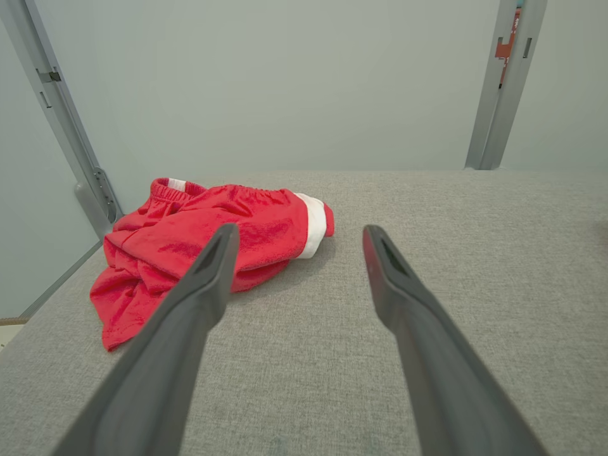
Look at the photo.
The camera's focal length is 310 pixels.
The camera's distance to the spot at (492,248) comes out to 27 cm.
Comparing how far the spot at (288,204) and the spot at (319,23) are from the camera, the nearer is the spot at (288,204).
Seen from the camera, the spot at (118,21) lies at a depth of 60 cm.
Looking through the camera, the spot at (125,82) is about 67 cm away.
